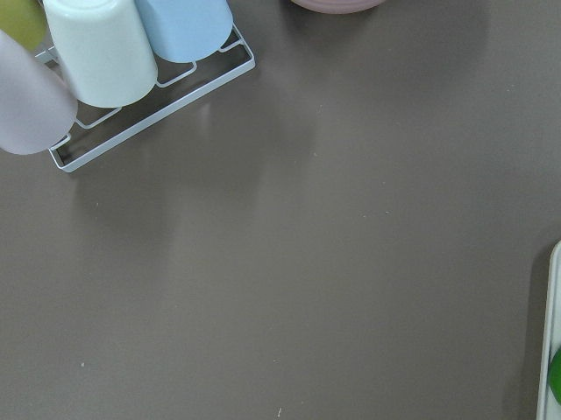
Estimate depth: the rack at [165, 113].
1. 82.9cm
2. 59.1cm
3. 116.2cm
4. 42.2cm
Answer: 4
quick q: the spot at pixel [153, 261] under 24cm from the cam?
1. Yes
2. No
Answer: 2
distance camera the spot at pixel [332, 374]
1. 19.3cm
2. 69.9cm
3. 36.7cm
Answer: 3
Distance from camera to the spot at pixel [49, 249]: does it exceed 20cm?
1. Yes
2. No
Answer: 1
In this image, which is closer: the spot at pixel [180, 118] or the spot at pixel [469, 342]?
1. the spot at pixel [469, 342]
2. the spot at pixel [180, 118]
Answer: 1
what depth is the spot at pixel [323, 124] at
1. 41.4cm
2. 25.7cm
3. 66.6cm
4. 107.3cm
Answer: 1
